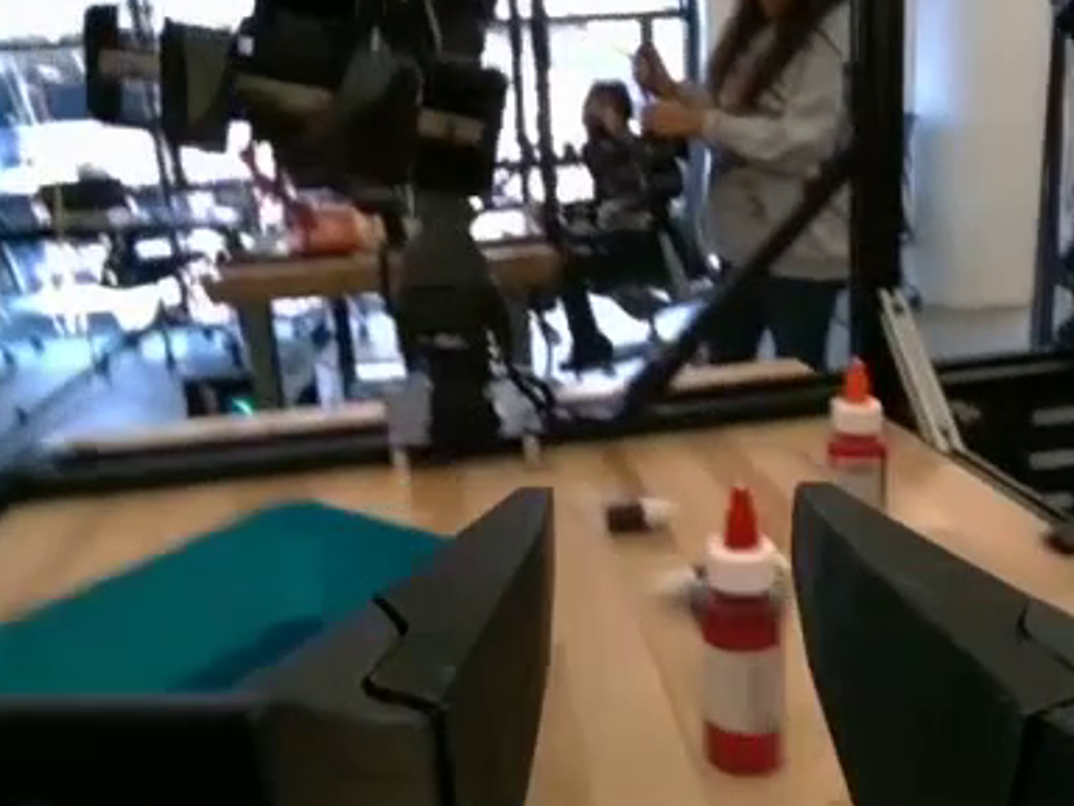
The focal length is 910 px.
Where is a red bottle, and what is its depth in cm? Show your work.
Pixel: (742, 614)
Edge pixels: (736, 491), (745, 773)
Size in the image = sqrt((745 - 736)^2 + (773 - 491)^2) = 282 px
Physical size ≈ 11.7 cm
Distance from the camera = focal length * physical size / size in the image = 910 * 11.7 / 282 = 37.8 cm
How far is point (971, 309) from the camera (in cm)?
399.4
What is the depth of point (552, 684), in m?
0.44
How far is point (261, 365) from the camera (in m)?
1.99
